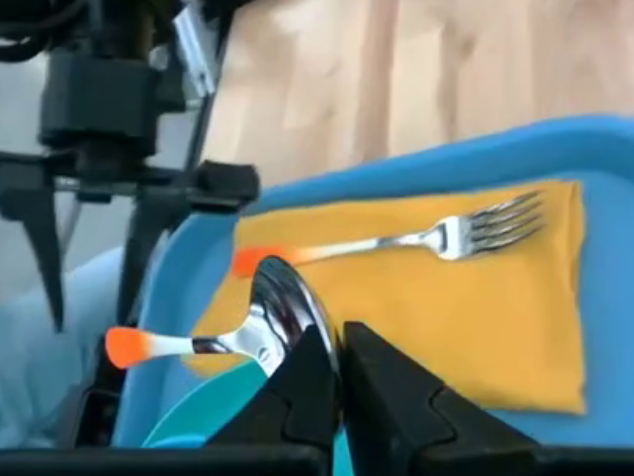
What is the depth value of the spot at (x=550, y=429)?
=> ~23.3 cm
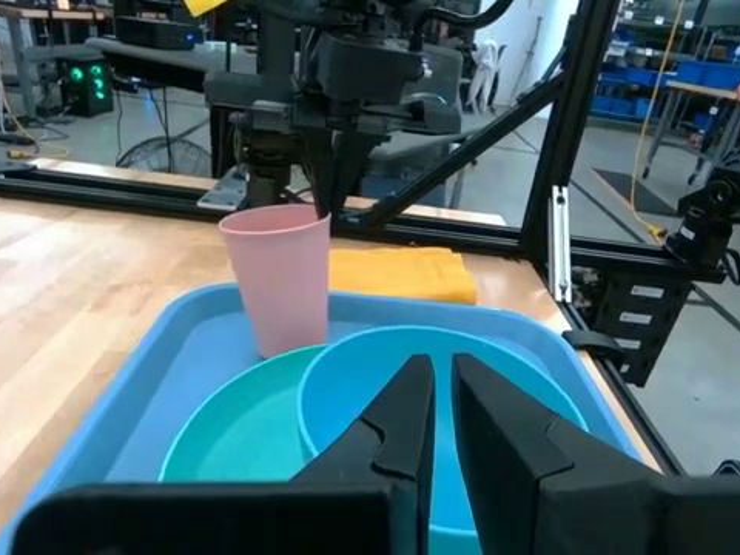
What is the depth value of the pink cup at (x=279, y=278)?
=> ~35.9 cm
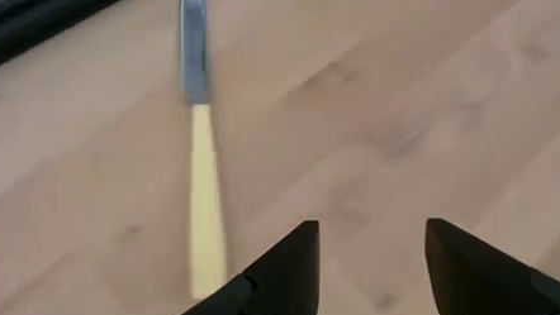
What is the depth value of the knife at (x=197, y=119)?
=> ~25.7 cm
